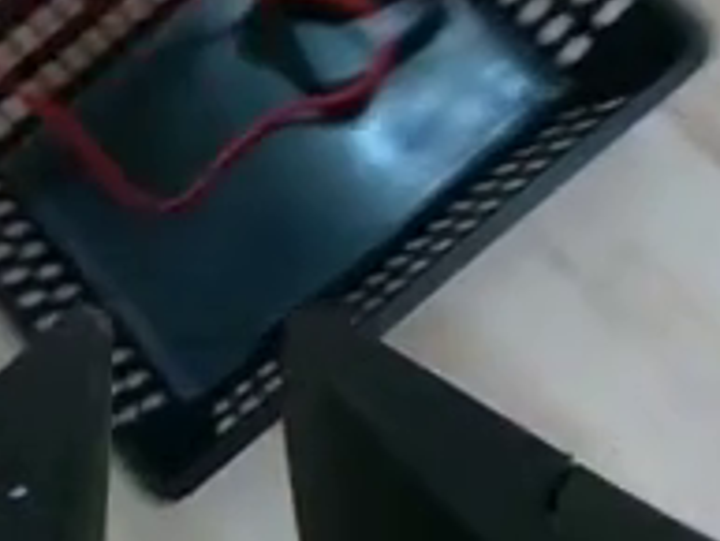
What's the camera depth reading for pixel (218, 531)? Answer: The camera sees pixel (218, 531) at a depth of 31.1 cm.
What's the camera depth reading for pixel (546, 382)? Answer: The camera sees pixel (546, 382) at a depth of 31.9 cm.
What's the camera depth reading for pixel (304, 300)? Answer: The camera sees pixel (304, 300) at a depth of 31.3 cm.
What's the camera depth reading for pixel (613, 535)? Answer: The camera sees pixel (613, 535) at a depth of 7.1 cm.
What's the camera depth reading for pixel (341, 248)? Answer: The camera sees pixel (341, 248) at a depth of 31.5 cm.
What's the camera depth reading for pixel (632, 263)? Answer: The camera sees pixel (632, 263) at a depth of 32.3 cm.
How far is pixel (136, 244) from where the picture was taken? Answer: The distance from the camera to pixel (136, 244) is 31.3 cm.
Based on this photo, what's the distance between pixel (546, 382) and pixel (613, 535)? Answer: Pixel (546, 382) and pixel (613, 535) sit about 25.0 cm from each other.
